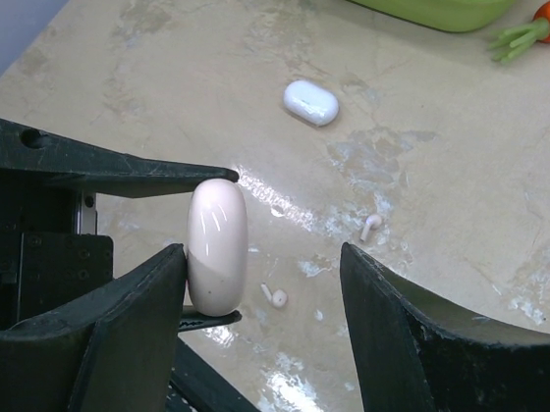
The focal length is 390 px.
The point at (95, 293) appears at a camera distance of 9.4 centimeters.
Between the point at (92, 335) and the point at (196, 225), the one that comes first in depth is the point at (92, 335).
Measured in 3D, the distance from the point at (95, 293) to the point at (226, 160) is 37.1 centimeters.
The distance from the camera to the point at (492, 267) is 37.0 centimeters.
